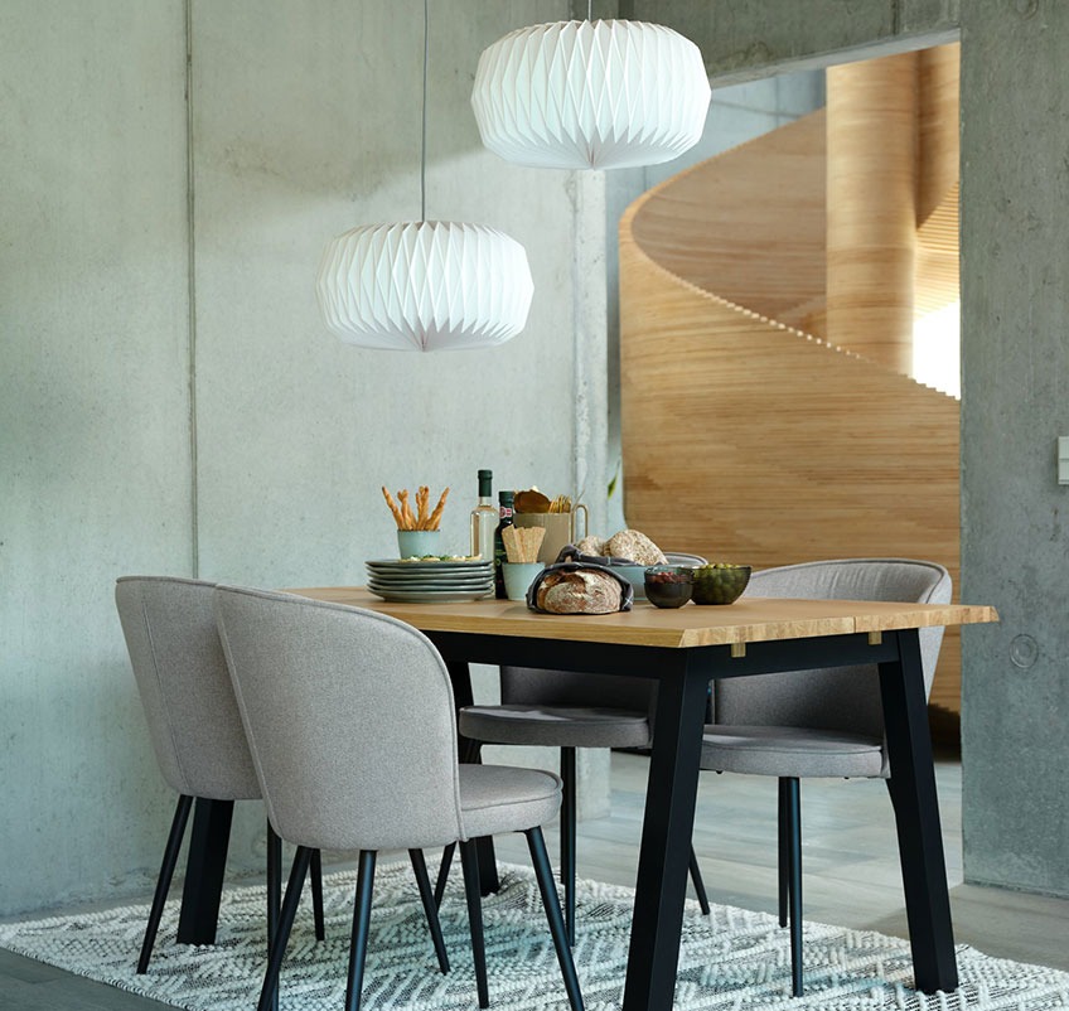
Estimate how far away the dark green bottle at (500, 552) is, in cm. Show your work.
Edges: (506, 490), (498, 599)
Physical size ≈ 24.7 cm
Size in pixels = √((506 - 498)² + (599 - 490)²) = 109 px
Focal length ≈ 1560 px
Distance from the camera = focal length · physical size / size in pixels = 1560 · 24.7 / 109 = 353.5 cm
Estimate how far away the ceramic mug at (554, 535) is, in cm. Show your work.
Edges: (513, 523), (588, 523)
Physical size ≈ 17.0 cm
Size in pixels = 588 - 513 = 75 px
Distance from the camera = focal length · physical size / size in pixels = 1560 · 17.0 / 75 = 353.6 cm
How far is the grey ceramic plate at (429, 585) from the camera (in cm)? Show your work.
Edges: (368, 587), (492, 587)
Physical size ≈ 27.0 cm
Size in pixels = 492 - 368 = 124 px
Distance from the camera = focal length · physical size / size in pixels = 1560 · 27.0 / 124 = 339.7 cm
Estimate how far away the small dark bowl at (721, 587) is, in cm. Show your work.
Edges: (692, 585), (748, 585)
Physical size ≈ 11.3 cm
Size in pixels = 748 - 692 = 56 px
Distance from the camera = focal length · physical size / size in pixels = 1560 · 11.3 / 56 = 314.8 cm
